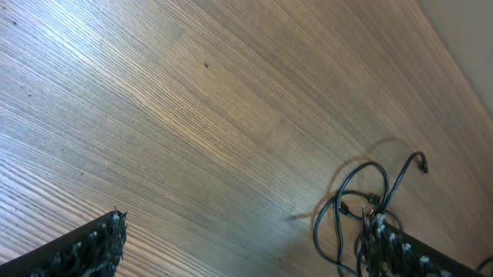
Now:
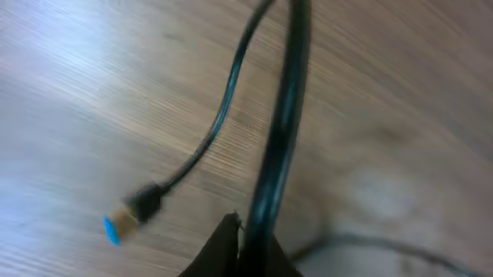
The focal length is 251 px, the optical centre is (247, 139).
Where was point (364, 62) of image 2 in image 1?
[321, 99]
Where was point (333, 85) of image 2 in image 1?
[298, 110]
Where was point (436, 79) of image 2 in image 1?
[367, 117]
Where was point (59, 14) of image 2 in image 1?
[123, 34]
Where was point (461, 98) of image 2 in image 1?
[381, 132]
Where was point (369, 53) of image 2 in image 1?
[325, 93]
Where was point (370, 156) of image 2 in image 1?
[317, 163]
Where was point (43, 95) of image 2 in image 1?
[101, 87]
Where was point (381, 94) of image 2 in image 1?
[329, 121]
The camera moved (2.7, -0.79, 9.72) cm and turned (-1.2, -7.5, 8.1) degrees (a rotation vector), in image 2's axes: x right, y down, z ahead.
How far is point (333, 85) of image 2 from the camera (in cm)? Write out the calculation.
Match in image 1: (298, 110)
Lens distortion: small
With the camera's turn undone = (298, 110) rotated by (1.2, 7.5, -8.1) degrees = (328, 94)
Shift in y = 94 − 85 = 9 px, too small to triangulate
Estimated depth ≈ 24.0 cm
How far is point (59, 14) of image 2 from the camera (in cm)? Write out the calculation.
Match in image 1: (123, 34)
Lens distortion: small
With the camera's turn undone = (123, 34) rotated by (1.2, 7.5, -8.1) degrees = (148, 49)
Shift in x = 148 − 59 = 89 px
Pixels from centre = 148 − 247 = -99 px
Depth = (focal length × move right − pixels from centre × move ahead) ÷ shift = (251 × 2.7 − (-99) × 9.72) ÷ 89 = (677.7 − (-962.28)) ÷ 89 = 1639.98 ÷ 89 = 18.4 cm
